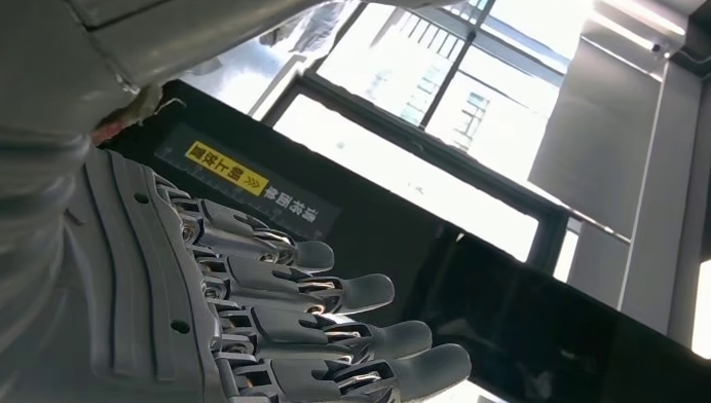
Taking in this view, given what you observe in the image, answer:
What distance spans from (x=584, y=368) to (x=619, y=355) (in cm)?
4.0

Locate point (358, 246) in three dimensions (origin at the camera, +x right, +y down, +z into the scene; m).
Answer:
(0.003, 0.045, 0.445)

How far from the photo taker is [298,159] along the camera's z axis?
469 millimetres

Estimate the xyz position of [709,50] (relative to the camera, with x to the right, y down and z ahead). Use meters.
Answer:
(2.285, -0.972, 2.710)

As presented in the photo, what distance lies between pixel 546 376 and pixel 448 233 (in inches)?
6.38

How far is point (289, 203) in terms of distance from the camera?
0.45m

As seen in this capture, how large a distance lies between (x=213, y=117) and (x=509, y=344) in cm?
37.7

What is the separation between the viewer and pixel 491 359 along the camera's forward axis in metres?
0.41

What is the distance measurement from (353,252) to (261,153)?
141 millimetres

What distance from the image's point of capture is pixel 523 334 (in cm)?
42.3

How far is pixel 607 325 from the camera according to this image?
0.43 metres

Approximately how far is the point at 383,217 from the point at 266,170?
130mm

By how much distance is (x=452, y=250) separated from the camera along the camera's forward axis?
0.45 m

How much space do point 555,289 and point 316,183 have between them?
0.874 feet

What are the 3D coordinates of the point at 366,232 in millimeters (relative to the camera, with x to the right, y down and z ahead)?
(11, 32, 450)

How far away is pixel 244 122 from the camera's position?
0.47 m

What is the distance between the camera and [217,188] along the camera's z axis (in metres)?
0.45

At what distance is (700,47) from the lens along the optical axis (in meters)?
2.73
